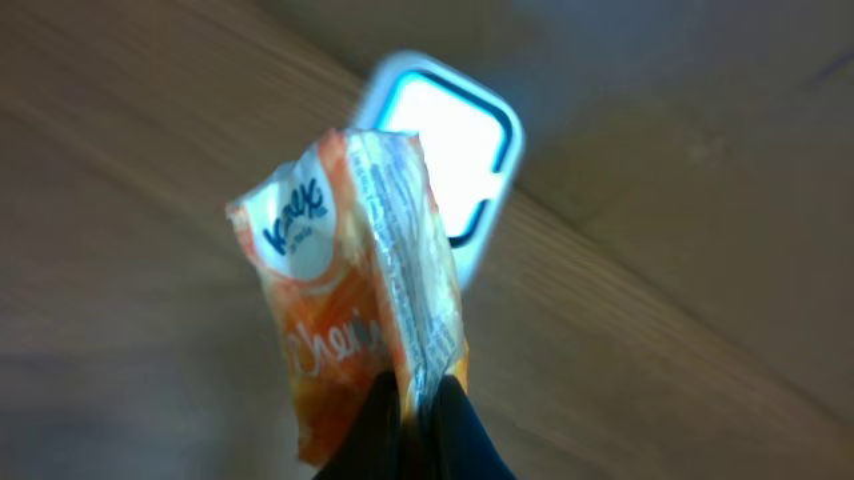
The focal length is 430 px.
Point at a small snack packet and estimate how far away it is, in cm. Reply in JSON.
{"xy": [339, 231], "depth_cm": 8.9}
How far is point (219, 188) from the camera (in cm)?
27.1
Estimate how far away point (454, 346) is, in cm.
9.4
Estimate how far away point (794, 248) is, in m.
0.290
